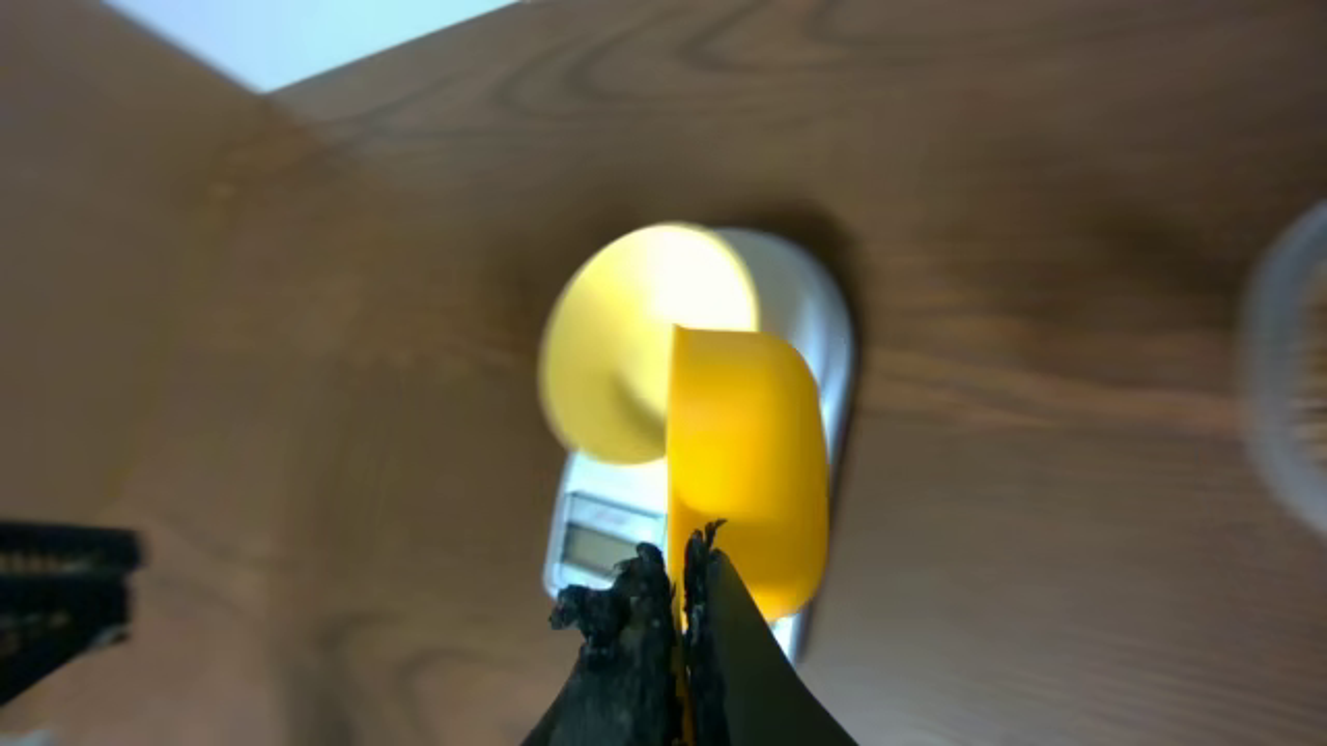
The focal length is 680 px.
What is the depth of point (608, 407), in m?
0.354
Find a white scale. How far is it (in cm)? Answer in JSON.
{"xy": [610, 514], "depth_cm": 37.6}
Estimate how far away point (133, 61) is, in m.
0.791
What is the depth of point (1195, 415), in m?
0.262
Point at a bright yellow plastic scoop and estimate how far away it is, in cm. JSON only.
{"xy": [749, 473], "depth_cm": 11.3}
